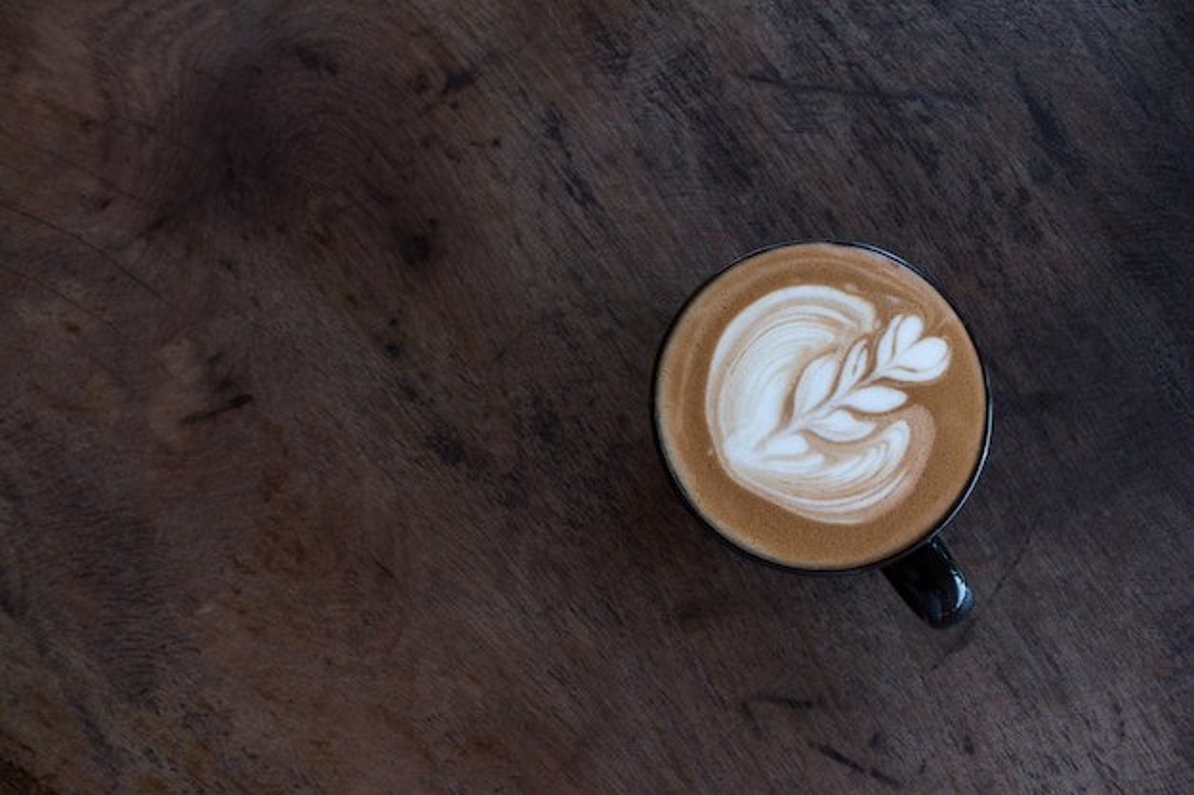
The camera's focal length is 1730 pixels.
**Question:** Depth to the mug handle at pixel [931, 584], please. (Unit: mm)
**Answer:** About 483mm.

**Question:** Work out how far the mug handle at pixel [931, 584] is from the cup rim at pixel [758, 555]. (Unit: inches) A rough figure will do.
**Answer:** About 2in.

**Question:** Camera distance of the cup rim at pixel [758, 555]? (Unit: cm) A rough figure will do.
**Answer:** About 49cm.

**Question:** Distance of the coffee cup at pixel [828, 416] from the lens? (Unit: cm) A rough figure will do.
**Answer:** About 49cm.

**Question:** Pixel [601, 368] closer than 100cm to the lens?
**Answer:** Yep.

